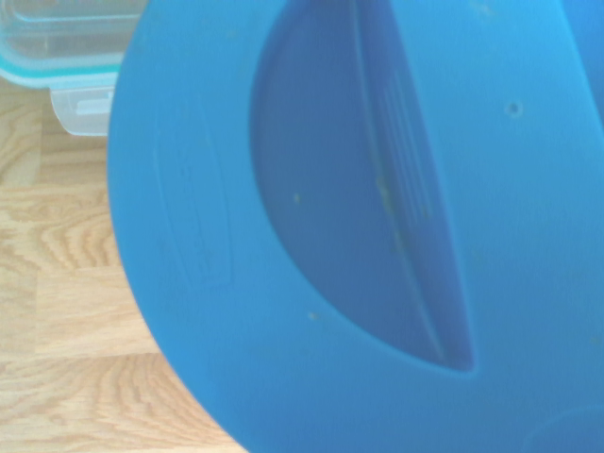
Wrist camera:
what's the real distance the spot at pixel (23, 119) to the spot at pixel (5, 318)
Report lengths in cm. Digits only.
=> 11.8
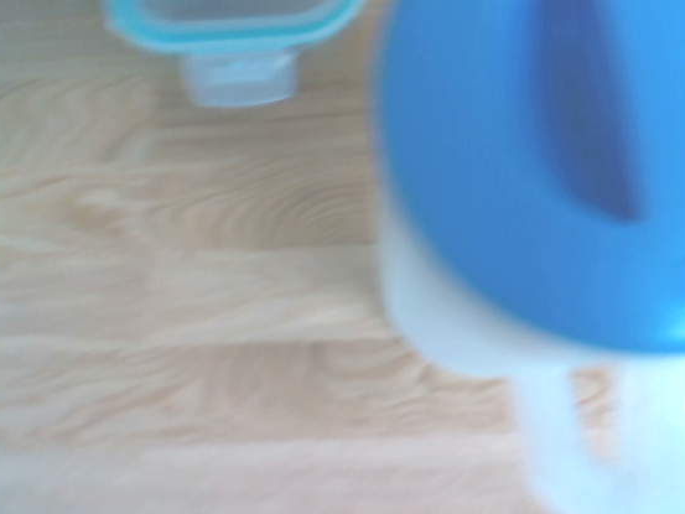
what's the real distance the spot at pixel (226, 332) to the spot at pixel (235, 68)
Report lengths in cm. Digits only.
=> 13.7
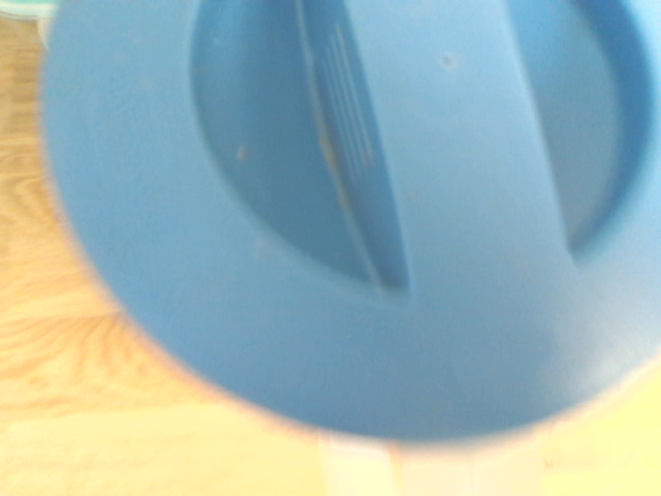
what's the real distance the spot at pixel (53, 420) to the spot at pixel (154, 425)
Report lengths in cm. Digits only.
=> 4.9
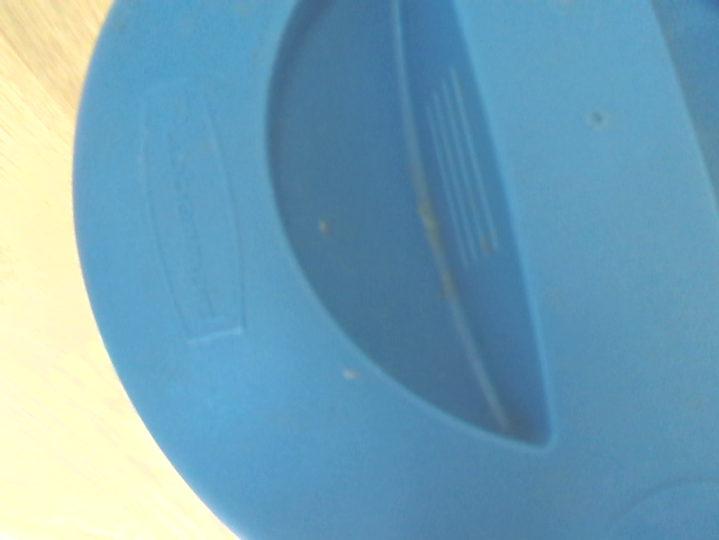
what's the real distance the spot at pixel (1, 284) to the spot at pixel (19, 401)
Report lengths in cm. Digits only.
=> 7.9
